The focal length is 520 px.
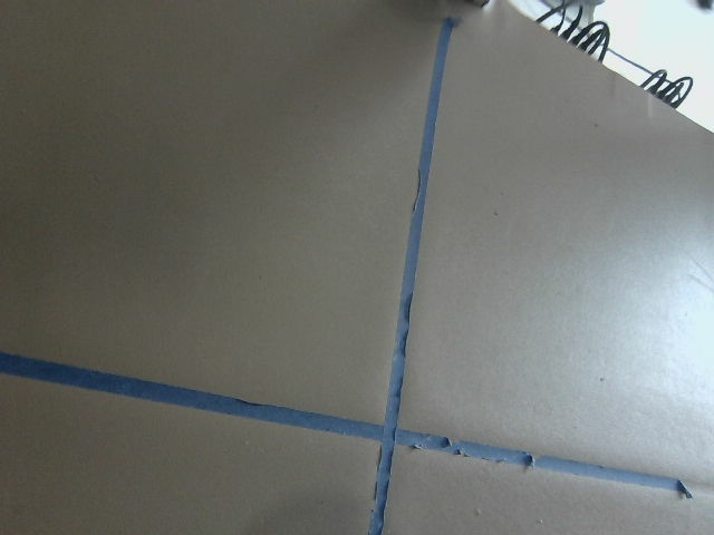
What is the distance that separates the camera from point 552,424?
0.41m

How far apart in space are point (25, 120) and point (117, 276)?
0.325 feet

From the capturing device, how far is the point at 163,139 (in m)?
0.32

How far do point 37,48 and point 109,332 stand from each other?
16.8cm

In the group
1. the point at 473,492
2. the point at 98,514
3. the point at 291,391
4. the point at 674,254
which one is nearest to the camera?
the point at 98,514

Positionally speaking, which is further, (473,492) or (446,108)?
(446,108)

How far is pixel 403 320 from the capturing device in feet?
1.21

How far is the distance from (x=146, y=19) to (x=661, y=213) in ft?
1.64

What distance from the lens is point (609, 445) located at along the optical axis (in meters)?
0.43

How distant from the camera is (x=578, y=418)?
0.42 meters

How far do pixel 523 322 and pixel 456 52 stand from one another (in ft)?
0.77

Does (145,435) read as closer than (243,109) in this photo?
Yes

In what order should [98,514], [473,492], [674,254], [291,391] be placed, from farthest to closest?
[674,254] → [473,492] → [291,391] → [98,514]

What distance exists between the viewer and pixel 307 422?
12.63 inches

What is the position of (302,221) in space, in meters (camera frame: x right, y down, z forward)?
(-0.037, -0.033, 0.348)

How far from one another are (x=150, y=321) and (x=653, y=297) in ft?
1.48

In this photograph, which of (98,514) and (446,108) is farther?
(446,108)

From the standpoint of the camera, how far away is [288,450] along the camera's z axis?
312 mm

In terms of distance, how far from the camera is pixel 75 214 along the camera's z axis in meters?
0.29

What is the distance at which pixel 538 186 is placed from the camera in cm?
45.8

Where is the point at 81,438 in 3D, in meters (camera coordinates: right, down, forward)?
(-0.141, 0.086, 0.266)

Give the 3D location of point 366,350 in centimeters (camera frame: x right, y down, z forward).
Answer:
(0.6, 5.4, 34.9)

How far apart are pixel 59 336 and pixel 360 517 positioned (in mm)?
205
